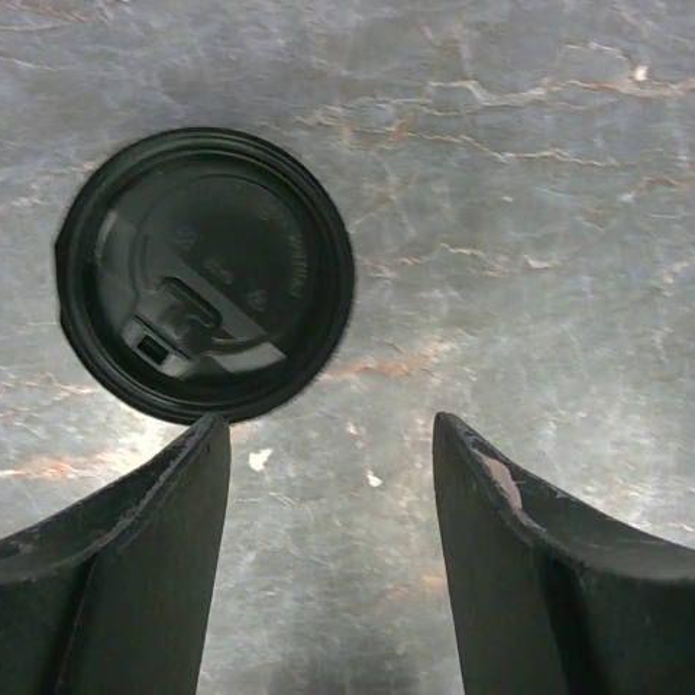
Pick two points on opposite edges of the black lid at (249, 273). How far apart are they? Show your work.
Actual size ≈ 9.6 cm
Edges: (56, 279), (354, 270)
Size in the image = √((354 − 56)² + (279 − 270)²) = 298 px
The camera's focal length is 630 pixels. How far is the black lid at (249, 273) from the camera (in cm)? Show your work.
Distance from the camera = focal length × actual size ÷ size in the image = 630 × 9.6 ÷ 298 = 20.3 cm
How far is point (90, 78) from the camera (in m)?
0.20
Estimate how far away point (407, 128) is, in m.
0.23
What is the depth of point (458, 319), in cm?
24.5
